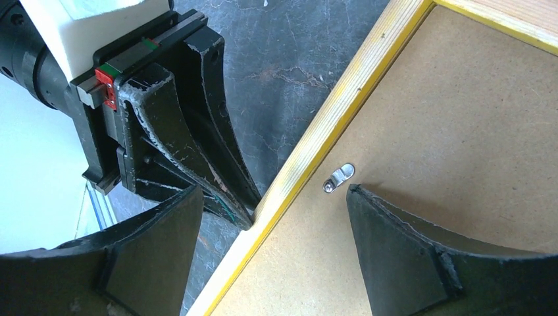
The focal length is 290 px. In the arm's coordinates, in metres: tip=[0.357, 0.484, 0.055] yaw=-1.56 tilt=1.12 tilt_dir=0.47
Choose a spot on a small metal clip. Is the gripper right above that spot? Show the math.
Small metal clip: pixel (337, 176)
Spot straight below the gripper: (310, 188)
Offset right in the image ≈ 0.019 m
Offset up in the image ≈ 0.007 m
Image right, in the arm's axes = (cos(yaw), sin(yaw)) = (cos(-1.56), sin(-1.56)) = (0.011, -1.000)
Image up, in the arm's axes = (-sin(yaw), cos(yaw)) = (1.000, 0.011)
Move = offset right × image right + offset up × image up = 0.019 × (0.011, -1.000) + 0.007 × (1.000, 0.011) = (0.007, -0.019) m
Goal = tip + move = (0.357, 0.484) + (0.007, -0.019) = (0.364, 0.465) m
Length of the move = √(0.007² + (-0.019)²) = 0.02025 m
Lined up (within 0.02 m)? 0.02025 ≥ 0.02, so no
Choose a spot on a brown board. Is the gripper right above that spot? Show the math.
Brown board: pixel (460, 131)
Spot straight below the gripper: (310, 188)
Offset right in the image ≈ 0.079 m
Offset up in the image ≈ 0.026 m
Image right, in the arm's axes = (cos(yaw), sin(yaw)) = (cos(-1.56), sin(-1.56)) = (0.011, -1.000)
Image up, in the arm's axes = (-sin(yaw), cos(yaw)) = (1.000, 0.011)
Move = offset right × image right + offset up × image up = 0.079 × (0.011, -1.000) + 0.026 × (1.000, 0.011) = (0.027, -0.079) m
Goal = tip + move = (0.357, 0.484) + (0.027, -0.079) = (0.384, 0.405) m
Length of the move = √(0.027² + (-0.079)²) = 0.083 m
Lined up (within 0.02 m)? 0.083 ≥ 0.02, so no
